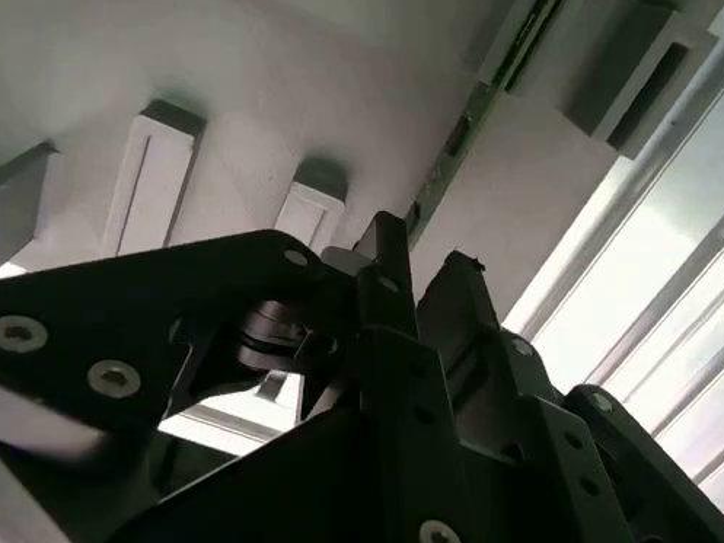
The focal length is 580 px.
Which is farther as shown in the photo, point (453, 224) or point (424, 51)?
point (453, 224)

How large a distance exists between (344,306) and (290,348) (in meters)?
0.014

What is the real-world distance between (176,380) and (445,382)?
4.2cm

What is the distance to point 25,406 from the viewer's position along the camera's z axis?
0.215 ft

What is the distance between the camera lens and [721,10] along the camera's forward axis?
0.167 m

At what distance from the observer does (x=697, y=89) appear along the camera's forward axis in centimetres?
17.8

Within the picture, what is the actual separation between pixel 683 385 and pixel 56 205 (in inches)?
9.82

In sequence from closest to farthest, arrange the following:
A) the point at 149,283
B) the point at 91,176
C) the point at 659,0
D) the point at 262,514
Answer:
the point at 262,514, the point at 149,283, the point at 659,0, the point at 91,176

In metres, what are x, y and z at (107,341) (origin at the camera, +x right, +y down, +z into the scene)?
(-0.033, 0.009, 0.076)

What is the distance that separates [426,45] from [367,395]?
0.115 metres

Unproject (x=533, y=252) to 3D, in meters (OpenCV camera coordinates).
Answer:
(0.059, -0.006, 0.198)

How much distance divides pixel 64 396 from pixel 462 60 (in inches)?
5.54

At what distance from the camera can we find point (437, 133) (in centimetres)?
17.8

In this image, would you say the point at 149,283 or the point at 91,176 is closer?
the point at 149,283

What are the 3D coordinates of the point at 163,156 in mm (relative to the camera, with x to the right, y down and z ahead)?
(-58, -34, 172)

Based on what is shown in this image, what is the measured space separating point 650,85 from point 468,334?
0.084 metres

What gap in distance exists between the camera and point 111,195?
0.619 feet

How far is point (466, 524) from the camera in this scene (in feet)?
0.221

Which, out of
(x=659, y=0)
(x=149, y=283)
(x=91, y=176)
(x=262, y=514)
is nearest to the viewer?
(x=262, y=514)

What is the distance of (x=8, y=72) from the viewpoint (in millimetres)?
171

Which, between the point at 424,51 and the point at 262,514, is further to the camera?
the point at 424,51

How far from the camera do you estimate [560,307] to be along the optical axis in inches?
8.58

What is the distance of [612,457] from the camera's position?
106 millimetres
